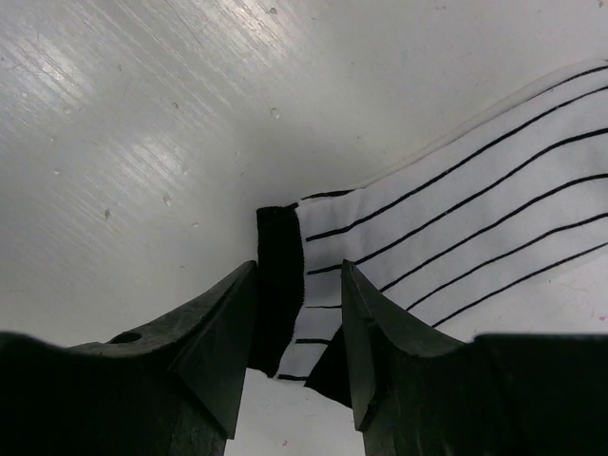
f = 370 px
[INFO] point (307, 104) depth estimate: 0.141 m
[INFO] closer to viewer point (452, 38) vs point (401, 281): Point (452, 38)
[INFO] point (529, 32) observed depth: 0.142 m
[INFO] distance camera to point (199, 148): 0.142 m
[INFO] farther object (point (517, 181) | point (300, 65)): Point (517, 181)
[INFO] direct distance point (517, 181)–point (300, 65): 0.104 m
